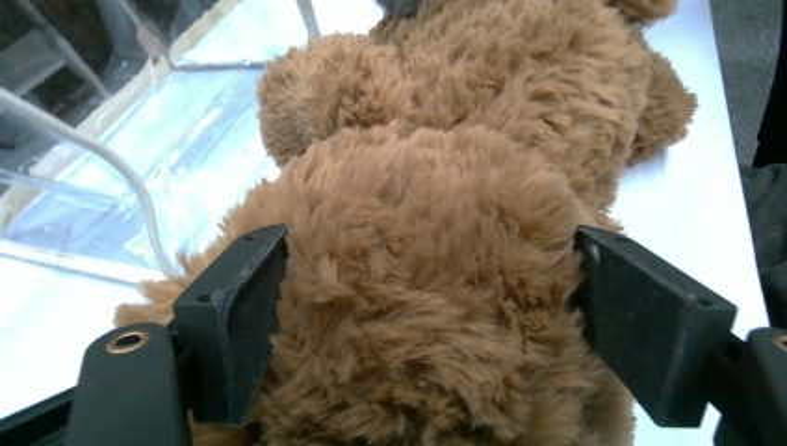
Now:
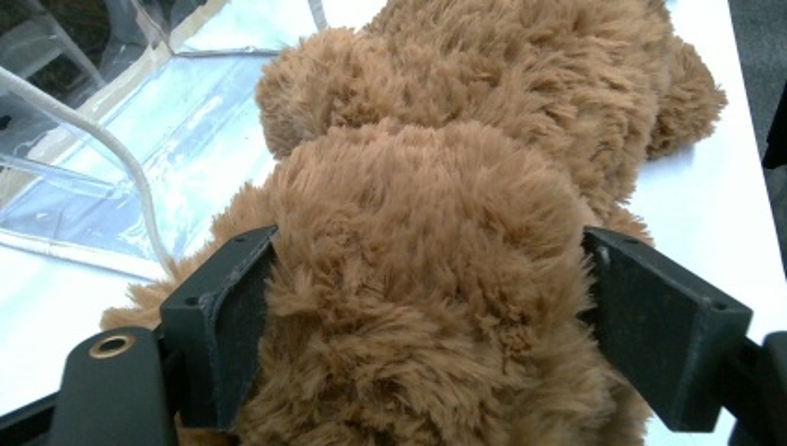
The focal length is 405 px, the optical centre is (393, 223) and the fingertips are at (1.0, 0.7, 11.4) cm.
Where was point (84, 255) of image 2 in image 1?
[90, 266]
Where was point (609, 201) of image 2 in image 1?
[597, 205]
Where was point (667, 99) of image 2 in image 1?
[641, 112]
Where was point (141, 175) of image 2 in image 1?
[143, 189]
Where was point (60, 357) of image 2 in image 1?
[77, 353]
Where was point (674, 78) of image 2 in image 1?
[647, 91]
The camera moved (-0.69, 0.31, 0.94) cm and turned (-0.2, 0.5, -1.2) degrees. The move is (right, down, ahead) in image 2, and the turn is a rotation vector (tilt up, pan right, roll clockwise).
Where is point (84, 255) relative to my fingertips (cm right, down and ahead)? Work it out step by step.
Match in image 1: (90, 266)
Lens distortion: small
With the camera's turn undone = (90, 266) rotated by (0.2, -0.5, 1.2) degrees = (84, 258)
Disparity in y = 258 - 255 = 3 px, too small to triangulate
Depth by eye: about 27.0 cm
Right of the camera: about -20.9 cm
Down from the camera: about 2.2 cm
Offset = (right, down, depth) - fingertips = (-20.9, 2.2, 27.0) - (1.0, 0.7, 11.4) = (-21.9, 1.5, 15.6) cm
Is that point where the fingertips would close? no
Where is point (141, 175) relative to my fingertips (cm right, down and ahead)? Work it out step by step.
Match in image 1: (143, 189)
Lens distortion: small
With the camera's turn undone = (143, 189) rotated by (0.2, -0.5, 1.2) degrees = (139, 182)
Disparity in y = 182 - 175 = 7 px, too small to triangulate
Depth by eye: about 20.8 cm
Right of the camera: about -13.1 cm
Down from the camera: about -2.5 cm
Offset = (right, down, depth) - fingertips = (-13.1, -2.5, 20.8) - (1.0, 0.7, 11.4) = (-14.1, -3.2, 9.4) cm
Is that point where the fingertips would close? no
